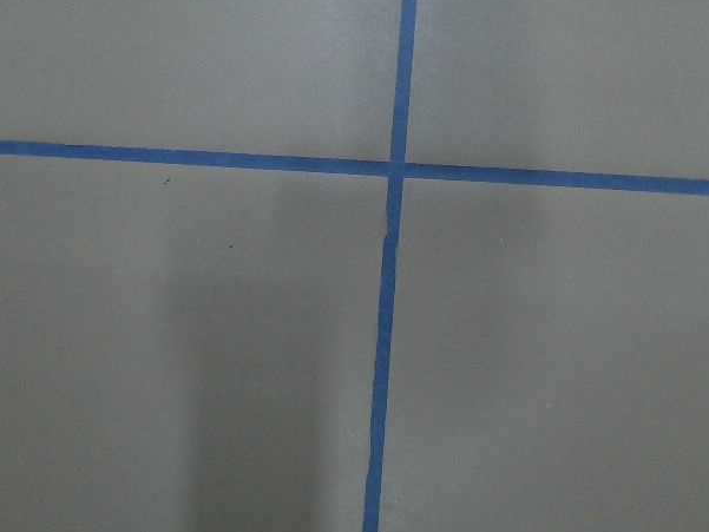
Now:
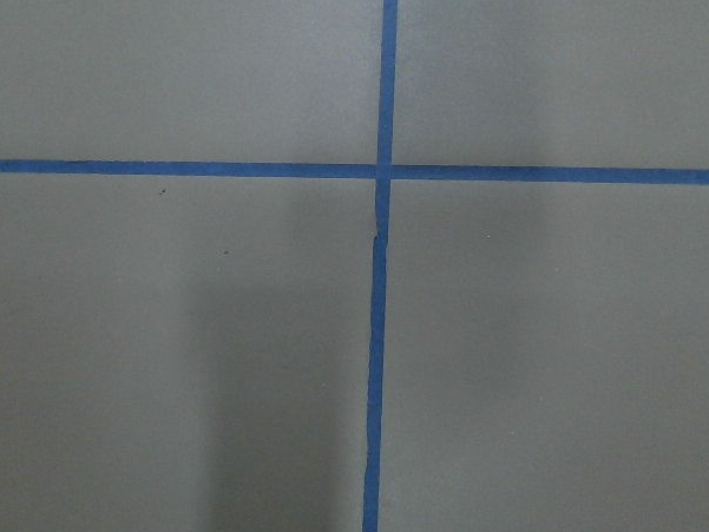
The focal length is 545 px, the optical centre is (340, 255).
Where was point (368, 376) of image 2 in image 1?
[373, 377]
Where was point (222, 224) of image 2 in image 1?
[228, 217]
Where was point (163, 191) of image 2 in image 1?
[167, 180]
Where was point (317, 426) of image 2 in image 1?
[320, 426]
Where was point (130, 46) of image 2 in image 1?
[137, 28]
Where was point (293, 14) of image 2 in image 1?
[308, 2]
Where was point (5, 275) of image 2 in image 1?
out of view
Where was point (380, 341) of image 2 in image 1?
[387, 342]
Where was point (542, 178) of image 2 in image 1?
[556, 183]
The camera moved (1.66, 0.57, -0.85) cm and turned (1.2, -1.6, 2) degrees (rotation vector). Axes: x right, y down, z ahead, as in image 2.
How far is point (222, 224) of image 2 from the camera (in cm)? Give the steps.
Same point in image 1: (228, 217)
Lens distortion: small
Without the rotation = (228, 217) rotated by (-1.2, 1.6, -2) degrees = (243, 232)
Disparity in x = 243 - 222 = 21 px
Pixels from centre = 243 - 340 = -97 px
Depth = (focal length * move right - pixels from centre * move ahead) / disparity = (545 * 1.66 - (-97) * (-0.85)) / 21 = (904.7 - 82.45) / 21 = 822.25 / 21 = 39.2 cm
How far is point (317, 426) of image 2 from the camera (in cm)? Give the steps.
Same point in image 1: (320, 426)
Lens distortion: small
Without the rotation = (320, 426) rotated by (-1.2, 1.6, -2) degrees = (341, 439)
Disparity in x = 341 - 317 = 24 px
Pixels from centre = 341 - 340 = 1 px
Depth = (focal length * move right - pixels from centre * move ahead) / disparity = (545 * 1.66 - 1 * (-0.85)) / 24 = (904.7 - (-0.85)) / 24 = 905.55 / 24 = 37.7 cm
